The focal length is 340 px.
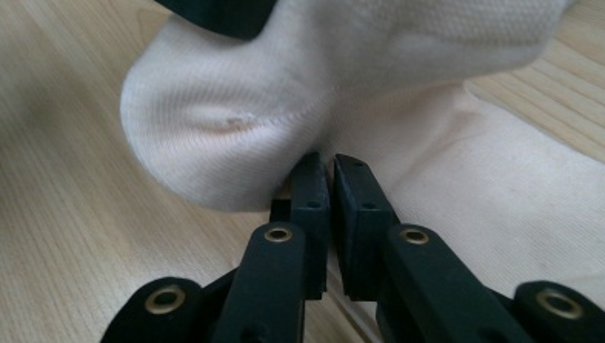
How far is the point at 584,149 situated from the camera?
4.48 inches

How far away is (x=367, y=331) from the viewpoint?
94 millimetres

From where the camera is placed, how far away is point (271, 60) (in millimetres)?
69

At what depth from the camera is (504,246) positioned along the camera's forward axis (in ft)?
0.295

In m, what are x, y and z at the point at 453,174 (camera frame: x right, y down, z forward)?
(0.046, 0.001, 0.102)

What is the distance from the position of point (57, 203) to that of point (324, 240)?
0.111m

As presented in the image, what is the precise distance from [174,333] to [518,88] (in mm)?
141

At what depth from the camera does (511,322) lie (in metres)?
0.048

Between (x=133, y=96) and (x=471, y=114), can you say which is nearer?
(x=133, y=96)

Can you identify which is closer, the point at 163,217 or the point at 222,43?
the point at 222,43

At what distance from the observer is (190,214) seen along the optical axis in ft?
0.385

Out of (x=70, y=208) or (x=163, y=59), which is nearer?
(x=163, y=59)

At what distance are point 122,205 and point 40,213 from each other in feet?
0.107

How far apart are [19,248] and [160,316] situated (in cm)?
10.3

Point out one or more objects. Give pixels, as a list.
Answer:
- sock [297,103]

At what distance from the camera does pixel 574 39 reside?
0.139 metres

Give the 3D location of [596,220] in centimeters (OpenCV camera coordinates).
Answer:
(9.0, 1.5, 10.2)

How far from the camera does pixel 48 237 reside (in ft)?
0.390
